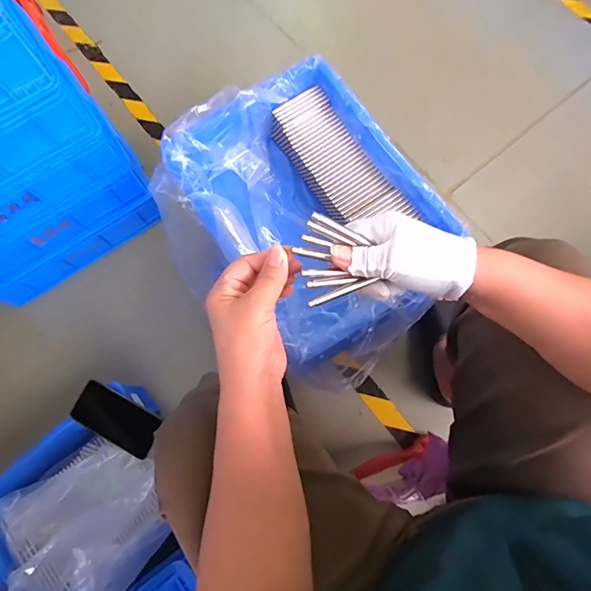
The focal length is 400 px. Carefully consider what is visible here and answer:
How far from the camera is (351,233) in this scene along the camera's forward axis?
339mm

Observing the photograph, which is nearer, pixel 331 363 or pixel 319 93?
pixel 319 93

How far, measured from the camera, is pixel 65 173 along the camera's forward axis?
0.677 metres

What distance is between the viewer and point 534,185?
92.0cm

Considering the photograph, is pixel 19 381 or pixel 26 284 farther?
pixel 19 381

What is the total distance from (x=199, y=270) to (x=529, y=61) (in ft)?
3.559

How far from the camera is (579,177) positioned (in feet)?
3.044

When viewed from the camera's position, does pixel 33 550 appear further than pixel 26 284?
No

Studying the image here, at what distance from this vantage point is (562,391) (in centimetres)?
38.1

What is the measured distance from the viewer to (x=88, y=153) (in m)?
0.670

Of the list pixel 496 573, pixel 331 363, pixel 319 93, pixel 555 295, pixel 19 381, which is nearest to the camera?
pixel 496 573

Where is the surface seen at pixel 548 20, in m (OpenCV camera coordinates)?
(0.644, -0.700, 1.017)

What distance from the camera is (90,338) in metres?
0.925

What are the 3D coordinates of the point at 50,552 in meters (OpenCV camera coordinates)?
(-0.319, 0.334, 0.519)

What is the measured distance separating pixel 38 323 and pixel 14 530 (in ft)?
1.309

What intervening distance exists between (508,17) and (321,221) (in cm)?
115.8

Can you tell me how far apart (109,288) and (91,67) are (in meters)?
0.573

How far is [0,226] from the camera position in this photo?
27.31 inches

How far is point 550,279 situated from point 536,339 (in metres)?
0.057

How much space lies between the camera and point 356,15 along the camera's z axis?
137.1cm

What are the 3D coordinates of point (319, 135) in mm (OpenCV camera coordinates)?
(41, -267, 667)

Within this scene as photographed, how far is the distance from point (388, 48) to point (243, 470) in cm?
146.0

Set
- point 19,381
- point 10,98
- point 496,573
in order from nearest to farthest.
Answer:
point 496,573
point 10,98
point 19,381
